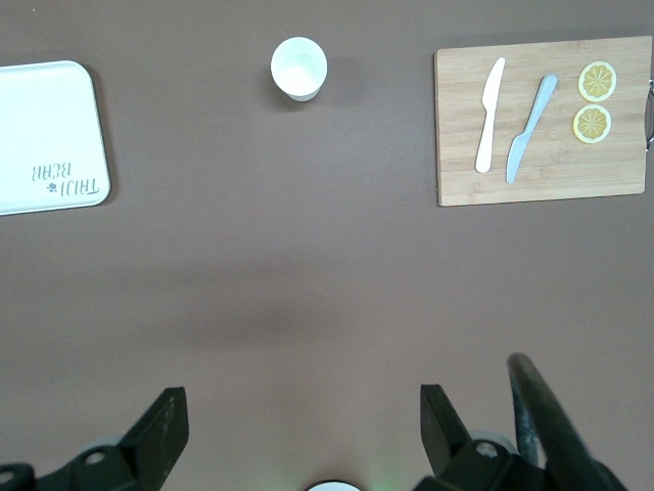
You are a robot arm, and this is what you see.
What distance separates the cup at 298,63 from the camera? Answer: 21.7 in
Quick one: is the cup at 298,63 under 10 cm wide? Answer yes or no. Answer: yes
